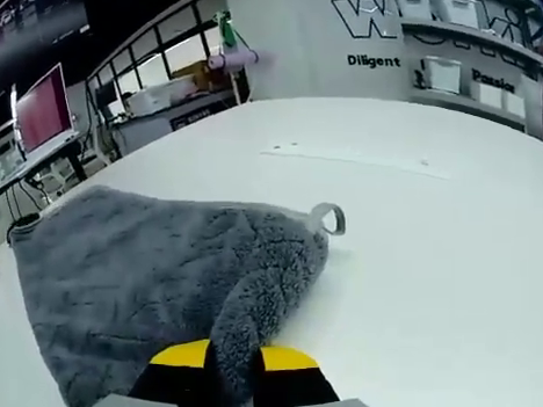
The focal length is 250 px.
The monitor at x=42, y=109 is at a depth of 50.0 centimetres.
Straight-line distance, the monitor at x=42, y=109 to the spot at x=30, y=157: 19.2 centimetres.
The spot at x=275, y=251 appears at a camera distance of 14.1 centimetres.
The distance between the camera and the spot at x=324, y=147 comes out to 38.4 centimetres.
